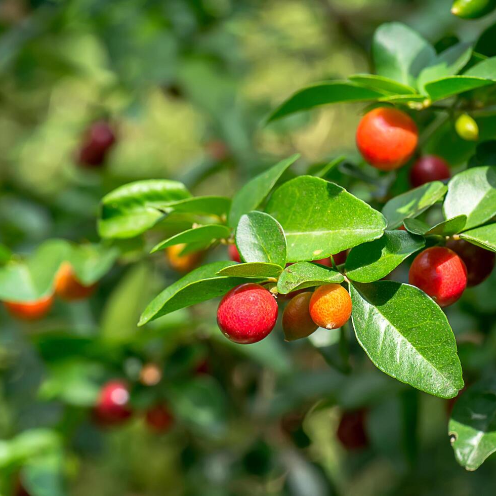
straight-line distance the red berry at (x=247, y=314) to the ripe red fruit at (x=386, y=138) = 6 centimetres
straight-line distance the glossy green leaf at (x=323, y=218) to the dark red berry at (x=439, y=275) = 3 centimetres
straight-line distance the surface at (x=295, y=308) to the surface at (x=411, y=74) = 8 centimetres
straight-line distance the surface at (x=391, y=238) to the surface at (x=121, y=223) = 8 centimetres
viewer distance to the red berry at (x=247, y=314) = 21 centimetres
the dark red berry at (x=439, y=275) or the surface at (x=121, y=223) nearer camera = The dark red berry at (x=439, y=275)
